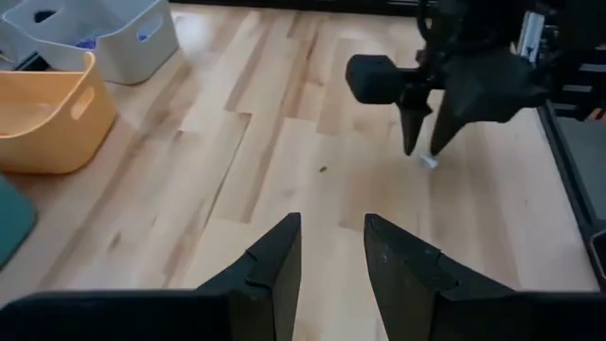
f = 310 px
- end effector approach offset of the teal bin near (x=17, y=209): 16.6 centimeters
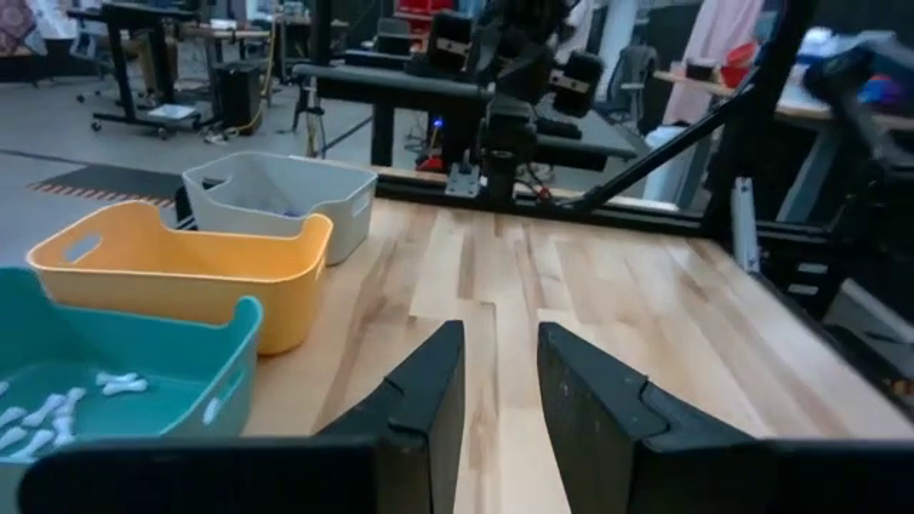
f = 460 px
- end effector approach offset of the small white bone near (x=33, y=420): 14.1 centimeters
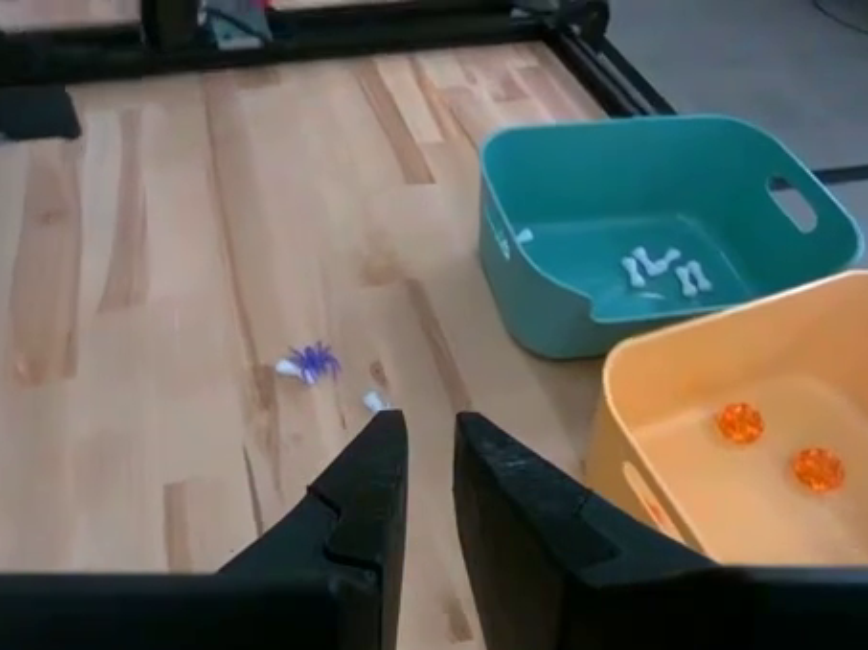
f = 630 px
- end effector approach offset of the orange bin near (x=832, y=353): 23.8 centimeters
